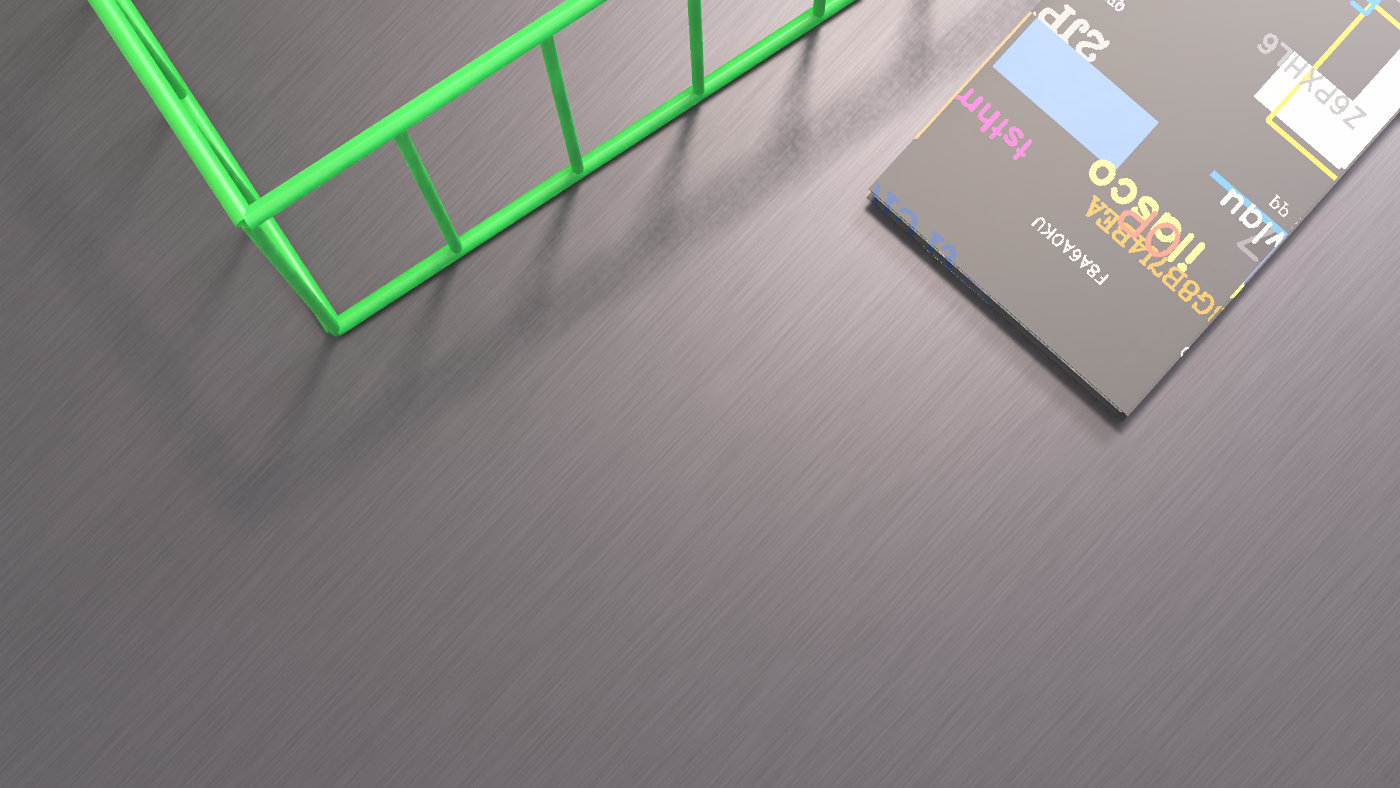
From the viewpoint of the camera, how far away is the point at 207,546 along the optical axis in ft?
3.31

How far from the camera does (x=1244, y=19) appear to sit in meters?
1.02

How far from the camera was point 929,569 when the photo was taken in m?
1.01

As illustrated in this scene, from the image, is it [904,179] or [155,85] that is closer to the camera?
[155,85]

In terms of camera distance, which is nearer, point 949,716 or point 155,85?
point 155,85

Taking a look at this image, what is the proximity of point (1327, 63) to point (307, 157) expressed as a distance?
0.36 metres

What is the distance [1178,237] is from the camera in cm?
100.7

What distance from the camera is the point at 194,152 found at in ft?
2.73

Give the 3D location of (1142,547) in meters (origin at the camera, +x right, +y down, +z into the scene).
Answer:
(0.154, 0.053, 1.006)

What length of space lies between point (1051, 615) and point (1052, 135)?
16.8 cm

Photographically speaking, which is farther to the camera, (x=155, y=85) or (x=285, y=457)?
(x=285, y=457)

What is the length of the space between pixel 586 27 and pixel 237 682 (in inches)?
10.33

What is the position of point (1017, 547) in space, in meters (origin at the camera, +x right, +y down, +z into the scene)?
(0.111, 0.053, 1.007)

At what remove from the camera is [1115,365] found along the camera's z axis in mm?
1001

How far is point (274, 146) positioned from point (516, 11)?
0.325 ft

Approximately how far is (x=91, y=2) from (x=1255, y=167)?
409 mm

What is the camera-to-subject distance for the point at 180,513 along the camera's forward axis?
101.2cm

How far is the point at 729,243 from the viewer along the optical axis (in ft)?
3.36

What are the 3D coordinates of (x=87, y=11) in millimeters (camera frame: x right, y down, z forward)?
(-220, -137, 1038)

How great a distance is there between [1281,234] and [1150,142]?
0.182 feet

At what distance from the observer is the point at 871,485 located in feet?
3.32
